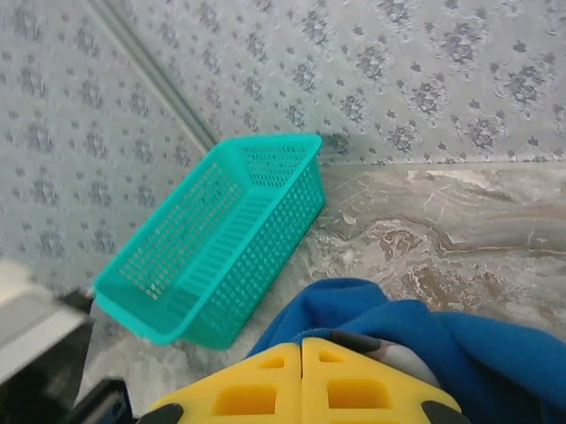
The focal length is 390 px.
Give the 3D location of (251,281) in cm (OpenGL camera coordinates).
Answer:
(-4.0, -9.1, -50.8)

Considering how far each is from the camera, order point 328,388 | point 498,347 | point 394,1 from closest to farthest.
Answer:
point 328,388
point 498,347
point 394,1

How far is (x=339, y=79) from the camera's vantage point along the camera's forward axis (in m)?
0.556

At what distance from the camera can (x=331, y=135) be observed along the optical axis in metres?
0.653

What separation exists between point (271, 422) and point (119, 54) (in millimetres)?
785

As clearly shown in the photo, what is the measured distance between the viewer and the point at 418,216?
0.502 m

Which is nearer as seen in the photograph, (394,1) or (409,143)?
(394,1)

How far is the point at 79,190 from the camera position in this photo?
0.677 meters

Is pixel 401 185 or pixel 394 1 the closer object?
pixel 394 1

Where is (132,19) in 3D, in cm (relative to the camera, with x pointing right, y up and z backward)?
(-26.5, 34.0, -69.0)

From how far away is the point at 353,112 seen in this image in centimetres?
58.8

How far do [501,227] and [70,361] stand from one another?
0.437 meters

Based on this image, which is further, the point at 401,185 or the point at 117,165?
the point at 117,165

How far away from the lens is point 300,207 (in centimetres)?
55.5

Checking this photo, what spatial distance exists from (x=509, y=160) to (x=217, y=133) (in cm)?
56.3

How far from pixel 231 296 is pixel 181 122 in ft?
1.505

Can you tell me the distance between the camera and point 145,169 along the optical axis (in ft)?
2.496

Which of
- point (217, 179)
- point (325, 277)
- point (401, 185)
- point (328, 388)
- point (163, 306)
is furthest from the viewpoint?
point (217, 179)

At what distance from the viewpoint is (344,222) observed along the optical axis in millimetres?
567

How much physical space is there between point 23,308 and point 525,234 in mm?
447

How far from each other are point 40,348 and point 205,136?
75.3cm

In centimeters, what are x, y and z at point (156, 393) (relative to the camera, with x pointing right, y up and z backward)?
(-17.0, -24.4, -52.2)

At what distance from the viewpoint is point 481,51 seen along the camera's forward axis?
421mm
